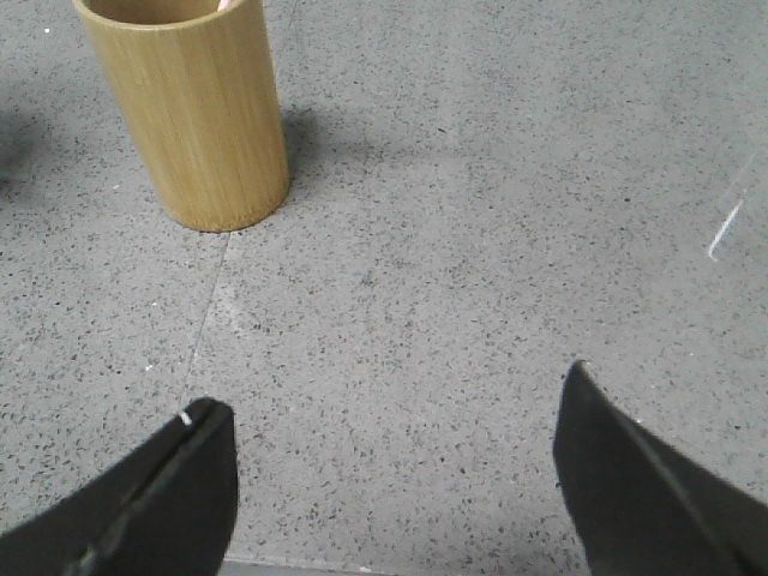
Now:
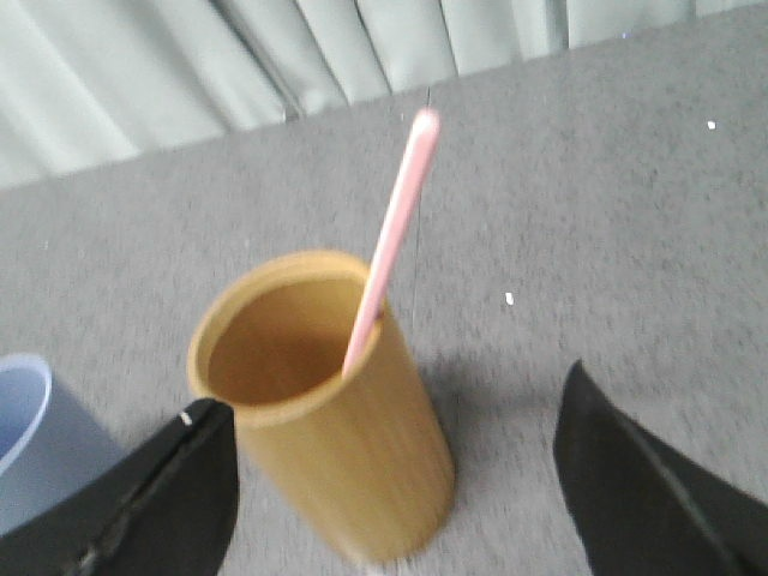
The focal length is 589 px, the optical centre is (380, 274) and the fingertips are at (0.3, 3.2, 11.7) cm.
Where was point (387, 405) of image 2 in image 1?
[244, 62]
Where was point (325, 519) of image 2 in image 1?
[171, 148]
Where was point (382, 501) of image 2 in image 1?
[226, 157]
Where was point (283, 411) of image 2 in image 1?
[157, 26]
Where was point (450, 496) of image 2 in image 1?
[282, 191]
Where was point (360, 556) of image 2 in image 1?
[197, 202]
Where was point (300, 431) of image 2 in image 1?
[167, 47]
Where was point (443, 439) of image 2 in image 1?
[283, 140]
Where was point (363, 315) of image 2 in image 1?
out of view
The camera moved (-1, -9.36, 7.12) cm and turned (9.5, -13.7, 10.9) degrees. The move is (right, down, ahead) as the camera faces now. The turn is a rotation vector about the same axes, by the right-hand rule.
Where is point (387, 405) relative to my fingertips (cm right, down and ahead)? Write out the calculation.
In image 1: (244, 62)
Lens distortion: small
Without the rotation = (244, 62) rotated by (-9.5, 13.7, -10.9) degrees = (363, 186)
Shift in y = 186 - 405 = -219 px
Pixels from centre = 186 - 274 = -88 px
Depth = (focal length * move down - pixels from centre * move ahead) / shift = (589 * (-9.36) - (-88) * 7.12) / (-219) = (-5513.04 - (-626.56)) / (-219) = -4886.48 / (-219) = 22.3 cm
Right of the camera = (x - centre x) * depth / focal length = (387 - 380) * 22.3 / 589 = 0.3 cm
Down from the camera = (y - centre y) * depth / focal length = (405 - 274) * 22.3 / 589 = 5.0 cm
From the fingertips = (right, down, depth) - fingertips = (0.3, 5.0, 22.3) - (0.3, 3.2, 11.7) = (0.0, 1.8, 10.6) cm
If I closed now, would that point be between the fingertips? no
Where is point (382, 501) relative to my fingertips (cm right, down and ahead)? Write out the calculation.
In image 1: (226, 157)
Lens distortion: small
Without the rotation = (226, 157) rotated by (-9.5, 13.7, -10.9) degrees = (362, 275)
Shift in y = 275 - 501 = -226 px
Pixels from centre = 275 - 274 = 1 px
Depth = (focal length * move down - pixels from centre * move ahead) / shift = (589 * (-9.36) - 1 * 7.12) / (-226) = (-5513.04 - 7.12) / (-226) = -5520.16 / (-226) = 24.4 cm
Right of the camera = (x - centre x) * depth / focal length = (382 - 380) * 24.4 / 589 = 0.1 cm
Down from the camera = (y - centre y) * depth / focal length = (501 - 274) * 24.4 / 589 = 9.4 cm
From the fingertips = (right, down, depth) - fingertips = (0.1, 9.4, 24.4) - (0.3, 3.2, 11.7) = (-0.2, 6.2, 12.7) cm
If I closed now, would that point be between the fingertips? no
